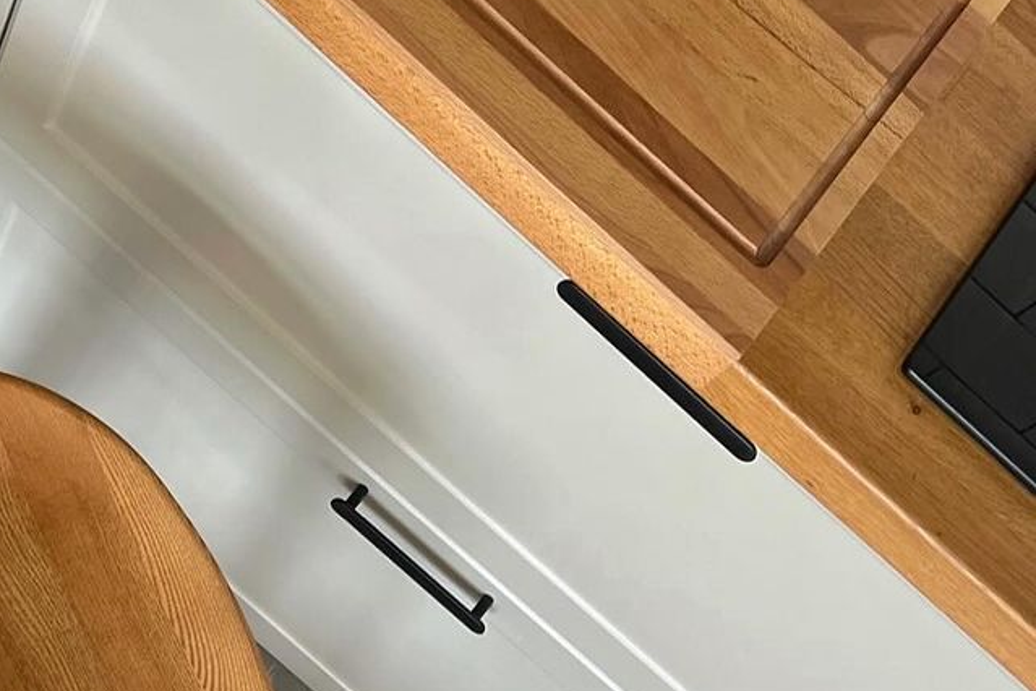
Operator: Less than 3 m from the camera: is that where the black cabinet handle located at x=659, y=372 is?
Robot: yep
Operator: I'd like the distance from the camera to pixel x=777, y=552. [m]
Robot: That's 1.55 m.
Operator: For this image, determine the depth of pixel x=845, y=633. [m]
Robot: The camera is 1.56 m from pixel x=845, y=633.
